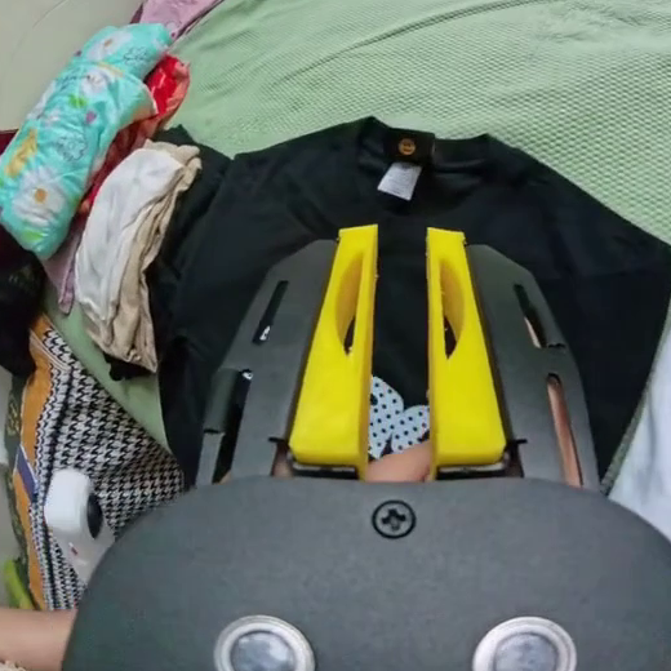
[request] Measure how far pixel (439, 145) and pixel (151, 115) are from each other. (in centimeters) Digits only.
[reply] 62.5
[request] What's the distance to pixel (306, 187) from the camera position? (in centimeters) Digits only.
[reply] 38.6
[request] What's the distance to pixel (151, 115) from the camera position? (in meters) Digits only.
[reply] 0.601
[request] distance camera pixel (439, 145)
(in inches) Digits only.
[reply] 12.0
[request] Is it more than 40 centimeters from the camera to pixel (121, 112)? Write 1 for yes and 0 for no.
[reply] 1
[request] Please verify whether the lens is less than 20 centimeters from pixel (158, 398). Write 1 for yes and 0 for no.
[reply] 0
